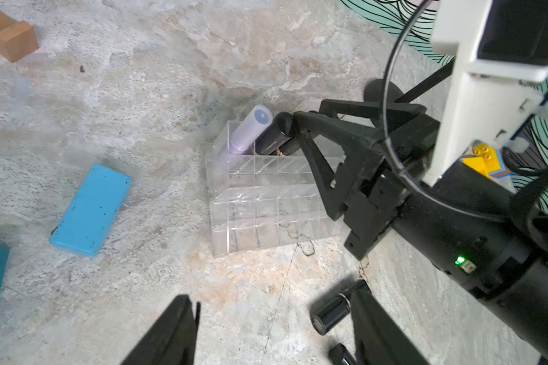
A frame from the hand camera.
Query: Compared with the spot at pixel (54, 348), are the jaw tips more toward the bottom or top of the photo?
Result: Top.
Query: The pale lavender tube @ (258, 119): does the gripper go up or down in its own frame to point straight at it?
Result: Up.
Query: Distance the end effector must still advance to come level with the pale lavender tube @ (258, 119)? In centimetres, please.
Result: Around 12.1 cm.
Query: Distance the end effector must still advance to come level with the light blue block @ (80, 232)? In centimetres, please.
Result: Around 7.8 cm.
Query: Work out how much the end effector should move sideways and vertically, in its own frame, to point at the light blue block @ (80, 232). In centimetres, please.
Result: Left by 13.1 cm and down by 3.8 cm.
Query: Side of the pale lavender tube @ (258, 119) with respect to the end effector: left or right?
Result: Left.
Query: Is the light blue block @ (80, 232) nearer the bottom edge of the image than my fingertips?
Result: No.
